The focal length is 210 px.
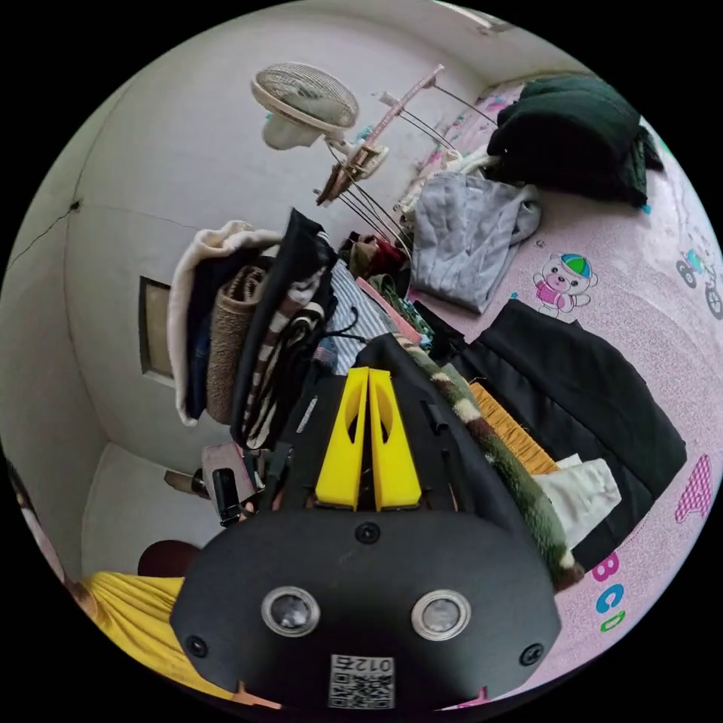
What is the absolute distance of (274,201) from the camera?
0.85 metres

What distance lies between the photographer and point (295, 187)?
839 mm

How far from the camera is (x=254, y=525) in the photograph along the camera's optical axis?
42mm

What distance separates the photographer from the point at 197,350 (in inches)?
11.35

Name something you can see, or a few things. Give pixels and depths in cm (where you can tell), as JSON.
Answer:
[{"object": "folded black garment", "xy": [587, 399]}, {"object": "grey garment", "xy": [467, 226], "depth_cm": 39.8}, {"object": "black pants", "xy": [399, 358]}, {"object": "pink mat", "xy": [663, 301]}, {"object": "fan", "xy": [305, 98]}]

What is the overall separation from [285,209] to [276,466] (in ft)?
4.16

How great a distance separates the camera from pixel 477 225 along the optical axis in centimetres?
37.7

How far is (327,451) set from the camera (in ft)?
0.23

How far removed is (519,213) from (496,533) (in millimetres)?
502

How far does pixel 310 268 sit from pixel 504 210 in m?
0.41

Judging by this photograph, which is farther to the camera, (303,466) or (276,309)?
(276,309)

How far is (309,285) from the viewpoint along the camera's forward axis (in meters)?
0.28

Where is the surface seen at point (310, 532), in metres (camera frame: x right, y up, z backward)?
(-0.013, -0.042, -0.043)

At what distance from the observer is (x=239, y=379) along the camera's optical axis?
0.31m

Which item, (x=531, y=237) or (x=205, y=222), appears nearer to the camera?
(x=531, y=237)

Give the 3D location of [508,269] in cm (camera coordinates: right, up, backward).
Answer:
(29.6, 19.7, -34.1)

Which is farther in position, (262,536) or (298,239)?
(298,239)

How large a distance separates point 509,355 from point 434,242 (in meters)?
0.37
